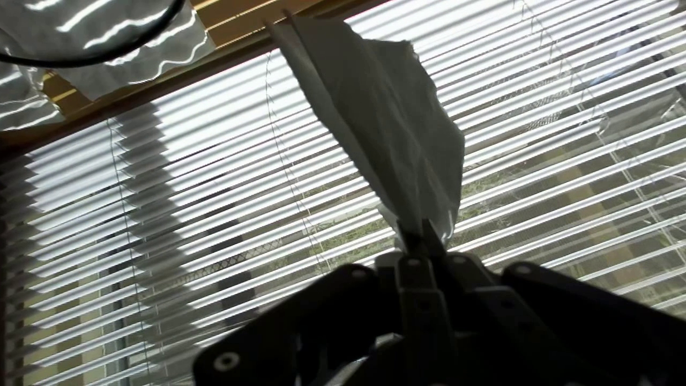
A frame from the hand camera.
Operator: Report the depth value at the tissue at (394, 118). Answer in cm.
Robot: 15.5
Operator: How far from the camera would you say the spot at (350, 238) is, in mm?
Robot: 442
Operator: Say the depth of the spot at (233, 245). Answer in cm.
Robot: 45.4
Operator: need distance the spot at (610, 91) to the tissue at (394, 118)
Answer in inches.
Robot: 15.3
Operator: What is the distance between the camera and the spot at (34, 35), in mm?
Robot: 386
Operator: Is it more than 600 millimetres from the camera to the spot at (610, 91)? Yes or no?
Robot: no
